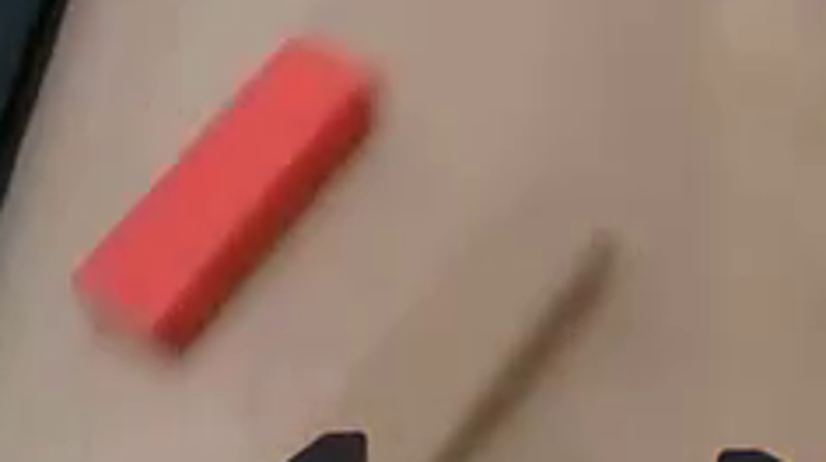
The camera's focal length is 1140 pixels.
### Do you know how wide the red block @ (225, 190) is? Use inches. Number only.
1.1

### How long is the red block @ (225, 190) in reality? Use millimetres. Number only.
79

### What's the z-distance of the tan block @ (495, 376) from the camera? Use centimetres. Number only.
23.1

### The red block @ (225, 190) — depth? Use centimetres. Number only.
23.6

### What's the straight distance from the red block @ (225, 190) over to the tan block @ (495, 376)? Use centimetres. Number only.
6.8

